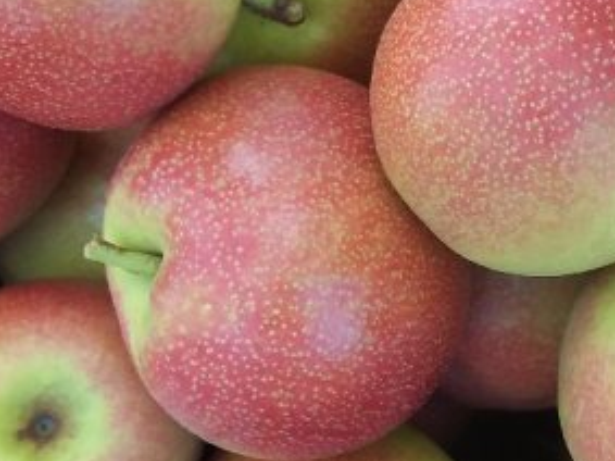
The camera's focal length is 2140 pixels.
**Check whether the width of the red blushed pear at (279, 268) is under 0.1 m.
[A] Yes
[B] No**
A

